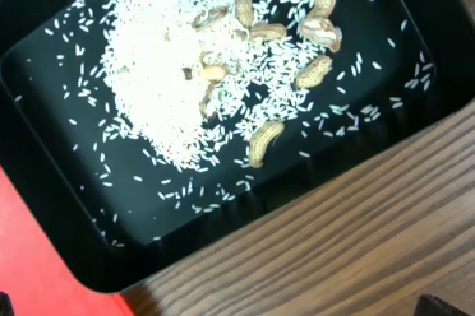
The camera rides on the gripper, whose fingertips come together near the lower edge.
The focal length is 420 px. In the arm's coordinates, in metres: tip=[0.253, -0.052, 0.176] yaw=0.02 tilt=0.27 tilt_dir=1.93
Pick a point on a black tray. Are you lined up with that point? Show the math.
Black tray: pixel (7, 74)
Going straight down, the gripper lands at: (239, 168)
Error right in the image: about -0.160 m
Error up in the image: about 0.062 m
Image right, in the arm's axes = (cos(yaw), sin(yaw)) = (cos(0.02), sin(0.02)) = (1.000, 0.020)
Image up, in the arm's axes = (-sin(yaw), cos(yaw)) = (-0.020, 1.000)
Move = error right * image right + error up * image up = -0.160 * (1.000, 0.020) + 0.062 * (-0.020, 1.000) = (-0.161, 0.059) m
Goal = tip + move = (0.253, -0.052) + (-0.161, 0.059) = (0.092, 0.007) m
Length of the move = sqrt((-0.161)^2 + 0.059^2) = 0.171 m
Lined up (within 0.02 m)? 0.171 >= 0.02, so no
